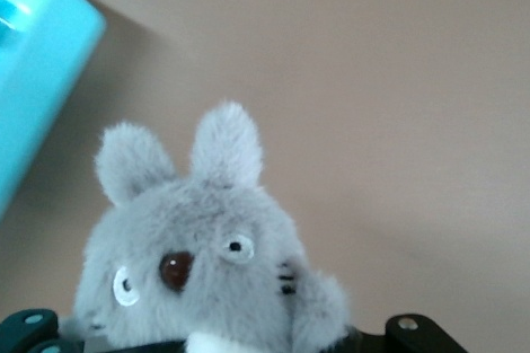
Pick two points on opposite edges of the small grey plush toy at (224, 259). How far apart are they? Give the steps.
Actual span ≈ 7.0 cm
Edges: (92, 232), (338, 283)
Span in the image = √((338 - 92)² + (283 - 232)²) = 251 px
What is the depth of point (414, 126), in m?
0.375
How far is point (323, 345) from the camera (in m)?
0.103
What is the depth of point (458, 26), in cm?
37.2
